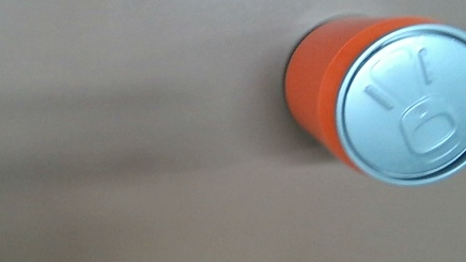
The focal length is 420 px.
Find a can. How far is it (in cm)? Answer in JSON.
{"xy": [400, 94], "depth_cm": 41.6}
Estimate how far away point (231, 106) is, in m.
0.621
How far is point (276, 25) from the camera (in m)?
0.593
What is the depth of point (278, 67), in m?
0.606
